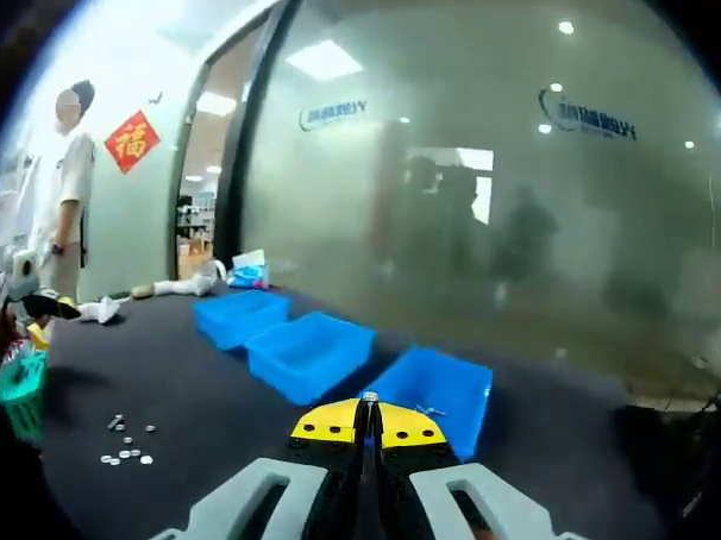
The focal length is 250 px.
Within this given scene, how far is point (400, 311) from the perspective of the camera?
0.555 metres

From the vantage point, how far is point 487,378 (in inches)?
10.16

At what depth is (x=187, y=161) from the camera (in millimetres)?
1251

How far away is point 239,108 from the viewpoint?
2.504 ft

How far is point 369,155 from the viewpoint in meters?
0.553

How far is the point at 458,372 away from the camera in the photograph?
292mm

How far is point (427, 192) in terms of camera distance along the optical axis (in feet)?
1.611

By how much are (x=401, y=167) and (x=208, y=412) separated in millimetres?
554

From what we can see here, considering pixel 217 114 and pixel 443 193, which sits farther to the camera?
pixel 217 114

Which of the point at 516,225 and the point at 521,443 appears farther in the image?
the point at 516,225

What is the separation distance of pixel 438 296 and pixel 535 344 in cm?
23.3

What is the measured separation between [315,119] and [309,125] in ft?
0.085

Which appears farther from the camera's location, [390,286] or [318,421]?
[390,286]

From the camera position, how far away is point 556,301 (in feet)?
1.209

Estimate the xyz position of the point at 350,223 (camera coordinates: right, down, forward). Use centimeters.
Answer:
(-2.5, -11.3, 60.1)

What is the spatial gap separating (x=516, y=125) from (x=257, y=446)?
2.118 ft

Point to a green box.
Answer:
(20, 391)

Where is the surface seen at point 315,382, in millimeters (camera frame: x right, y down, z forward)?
(-52, 128, 265)

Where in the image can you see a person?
[69,190]
